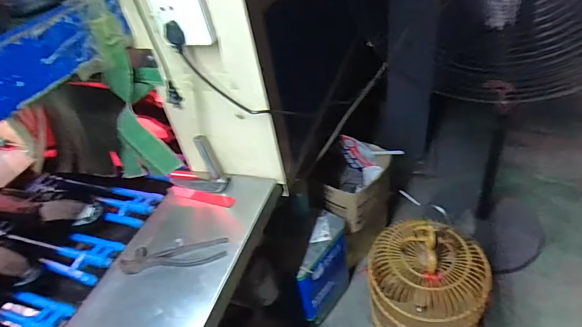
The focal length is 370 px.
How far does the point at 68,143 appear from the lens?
3.144 feet

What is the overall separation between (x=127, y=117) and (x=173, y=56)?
185 millimetres

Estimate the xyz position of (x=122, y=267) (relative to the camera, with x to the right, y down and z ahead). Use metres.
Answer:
(-0.304, 0.188, 0.683)

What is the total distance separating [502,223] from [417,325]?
0.609 metres

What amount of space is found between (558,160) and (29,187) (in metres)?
2.083

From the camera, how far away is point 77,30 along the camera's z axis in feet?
1.895

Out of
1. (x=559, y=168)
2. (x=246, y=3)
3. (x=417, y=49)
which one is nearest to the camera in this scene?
(x=246, y=3)

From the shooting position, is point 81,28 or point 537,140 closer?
point 81,28

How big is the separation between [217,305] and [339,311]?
79.7cm

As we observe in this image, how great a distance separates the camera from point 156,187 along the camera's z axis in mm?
1154

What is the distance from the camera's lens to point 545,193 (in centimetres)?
153.2

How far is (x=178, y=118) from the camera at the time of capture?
2.553 ft

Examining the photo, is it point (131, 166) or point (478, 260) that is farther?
point (478, 260)

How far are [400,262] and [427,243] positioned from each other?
123 mm

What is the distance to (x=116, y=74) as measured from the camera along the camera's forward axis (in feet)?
2.182

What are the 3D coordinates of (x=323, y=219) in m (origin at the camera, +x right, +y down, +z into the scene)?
(0.107, 0.179, 1.195)

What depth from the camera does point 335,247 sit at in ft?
3.802

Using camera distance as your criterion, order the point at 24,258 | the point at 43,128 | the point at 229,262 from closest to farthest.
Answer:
the point at 229,262
the point at 24,258
the point at 43,128

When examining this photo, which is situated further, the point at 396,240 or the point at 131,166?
the point at 396,240

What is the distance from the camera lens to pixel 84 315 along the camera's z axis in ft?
2.084

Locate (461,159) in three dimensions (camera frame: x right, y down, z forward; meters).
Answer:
(0.814, -0.021, 1.736)

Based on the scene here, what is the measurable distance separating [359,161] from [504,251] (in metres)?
0.636

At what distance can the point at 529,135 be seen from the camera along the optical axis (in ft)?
5.914
